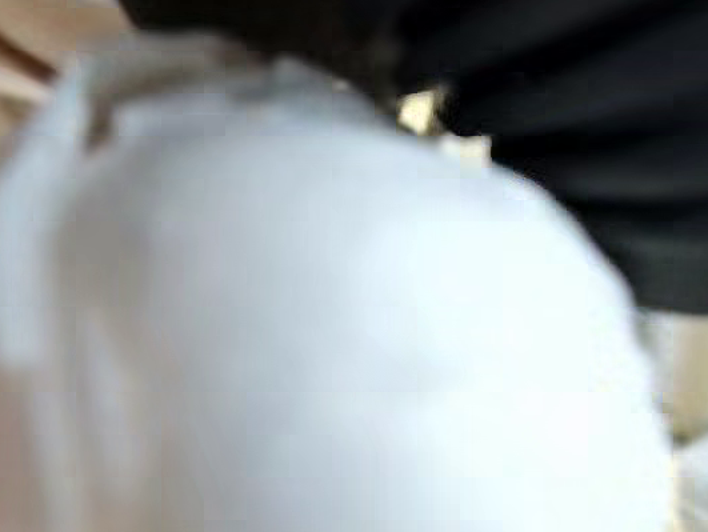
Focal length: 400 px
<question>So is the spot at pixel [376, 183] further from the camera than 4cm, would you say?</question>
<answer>yes</answer>
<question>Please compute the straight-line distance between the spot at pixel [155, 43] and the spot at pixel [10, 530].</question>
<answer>around 10.2cm</answer>
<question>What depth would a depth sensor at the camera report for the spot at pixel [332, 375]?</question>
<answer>around 8.0cm</answer>
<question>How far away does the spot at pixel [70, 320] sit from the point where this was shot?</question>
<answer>around 7.8cm</answer>
